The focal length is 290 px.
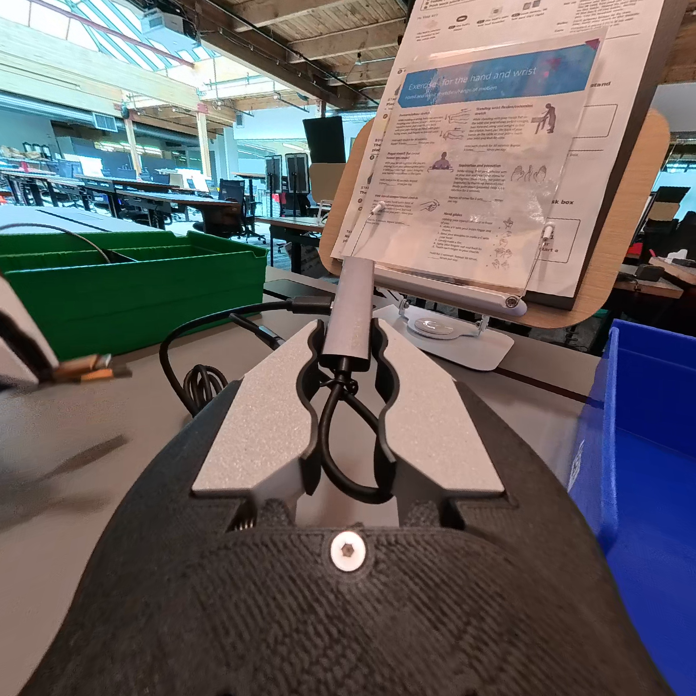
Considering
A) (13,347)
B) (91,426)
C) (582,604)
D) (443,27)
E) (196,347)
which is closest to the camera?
(582,604)

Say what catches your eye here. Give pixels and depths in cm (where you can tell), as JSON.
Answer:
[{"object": "green bin", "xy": [124, 286], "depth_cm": 29.9}, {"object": "black cable", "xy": [301, 303]}, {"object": "blue bin", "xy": [647, 471], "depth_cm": 24.4}, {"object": "grey hub", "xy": [349, 309], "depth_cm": 14.7}, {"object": "document stand", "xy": [628, 189], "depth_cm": 28.0}, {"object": "orange plugs", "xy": [90, 371], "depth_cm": 16.1}]

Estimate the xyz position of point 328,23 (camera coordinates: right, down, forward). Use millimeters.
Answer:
(-321, -5372, 4827)

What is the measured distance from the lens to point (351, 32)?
493.8cm

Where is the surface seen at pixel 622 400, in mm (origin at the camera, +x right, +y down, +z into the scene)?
(268, 51, 285)

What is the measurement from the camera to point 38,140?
16.141 feet

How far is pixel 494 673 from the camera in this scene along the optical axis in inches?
1.50

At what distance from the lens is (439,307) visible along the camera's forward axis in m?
2.916

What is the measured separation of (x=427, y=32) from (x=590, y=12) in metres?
0.186

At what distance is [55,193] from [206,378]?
667.7 centimetres

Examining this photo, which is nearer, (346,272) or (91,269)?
(346,272)

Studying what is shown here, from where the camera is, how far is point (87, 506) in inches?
6.93

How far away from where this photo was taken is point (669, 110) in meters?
4.718

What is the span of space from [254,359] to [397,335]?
267 mm

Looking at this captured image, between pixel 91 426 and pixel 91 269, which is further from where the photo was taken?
pixel 91 269

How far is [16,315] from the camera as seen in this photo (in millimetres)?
162

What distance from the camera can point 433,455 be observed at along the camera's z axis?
0.070 metres
